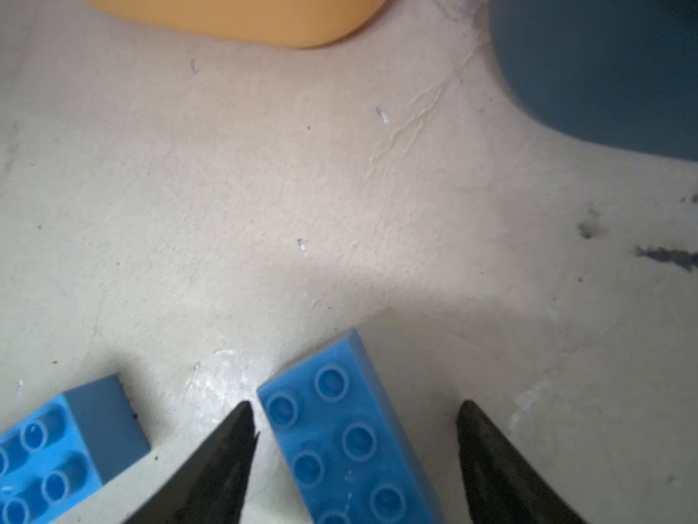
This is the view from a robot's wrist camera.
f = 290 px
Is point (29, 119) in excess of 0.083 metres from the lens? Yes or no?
yes
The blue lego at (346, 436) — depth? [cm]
around 8.4 centimetres
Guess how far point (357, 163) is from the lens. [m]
around 0.108 metres
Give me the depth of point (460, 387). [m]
around 0.100 metres
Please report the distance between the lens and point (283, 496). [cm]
around 10.8 centimetres
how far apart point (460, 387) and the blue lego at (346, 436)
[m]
around 0.043 metres
